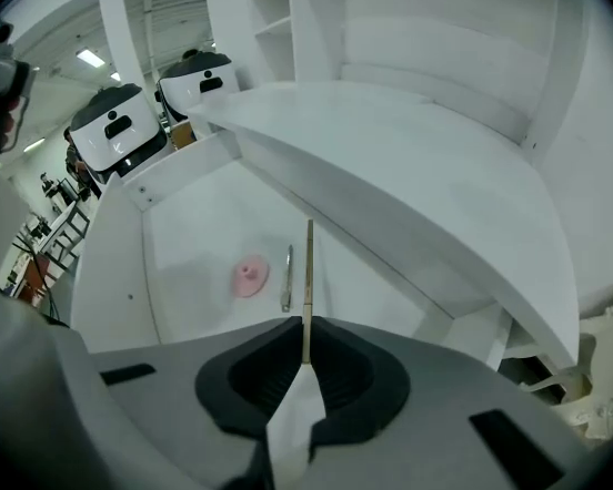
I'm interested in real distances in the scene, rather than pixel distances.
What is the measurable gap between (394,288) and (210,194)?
0.362 metres

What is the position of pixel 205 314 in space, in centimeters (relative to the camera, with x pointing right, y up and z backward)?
(-12.2, -8.6, -18.0)

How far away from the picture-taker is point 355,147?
12.1 centimetres

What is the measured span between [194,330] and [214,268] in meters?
0.084

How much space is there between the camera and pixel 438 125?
17.9 centimetres

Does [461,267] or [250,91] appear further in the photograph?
[250,91]

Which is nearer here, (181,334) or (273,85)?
(181,334)

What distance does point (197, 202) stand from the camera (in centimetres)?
29.7

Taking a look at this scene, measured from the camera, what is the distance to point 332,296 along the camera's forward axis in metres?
0.188

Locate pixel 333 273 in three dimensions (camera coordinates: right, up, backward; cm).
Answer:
(3.3, -3.5, -20.3)

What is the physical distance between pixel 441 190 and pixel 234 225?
0.263 m

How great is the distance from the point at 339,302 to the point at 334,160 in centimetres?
14.6

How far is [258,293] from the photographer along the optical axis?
194mm

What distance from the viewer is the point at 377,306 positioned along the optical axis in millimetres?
177

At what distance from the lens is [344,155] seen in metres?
0.114

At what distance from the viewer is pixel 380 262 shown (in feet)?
0.670

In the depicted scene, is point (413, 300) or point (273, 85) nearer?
point (413, 300)

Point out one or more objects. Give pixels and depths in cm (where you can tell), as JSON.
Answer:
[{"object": "pink disc", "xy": [250, 276], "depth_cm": 19.7}, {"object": "thin stick", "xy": [308, 283]}]
